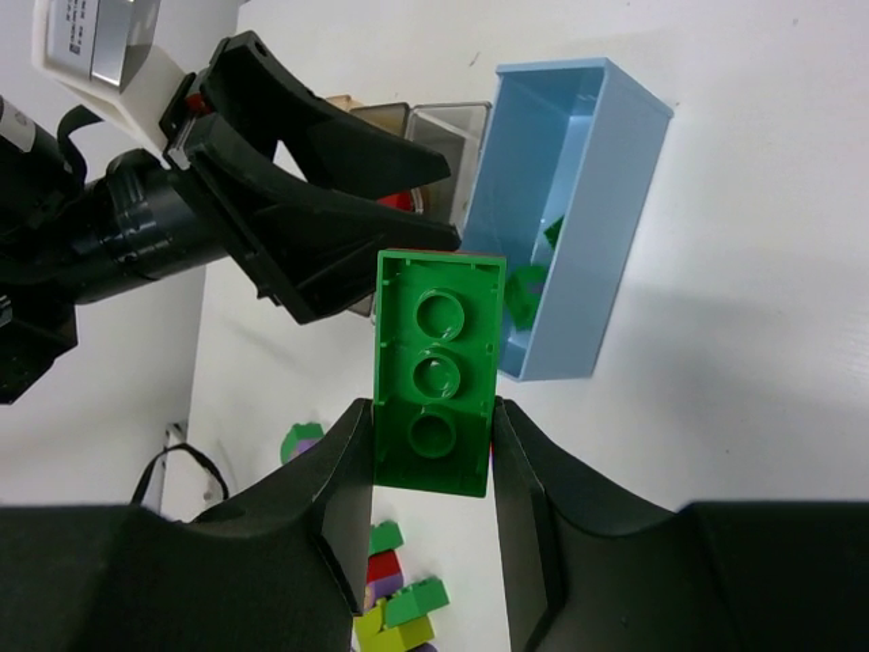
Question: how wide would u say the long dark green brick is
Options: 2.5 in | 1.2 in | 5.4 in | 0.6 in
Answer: 1.2 in

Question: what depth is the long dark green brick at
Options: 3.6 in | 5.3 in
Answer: 5.3 in

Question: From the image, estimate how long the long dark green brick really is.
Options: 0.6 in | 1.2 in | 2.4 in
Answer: 2.4 in

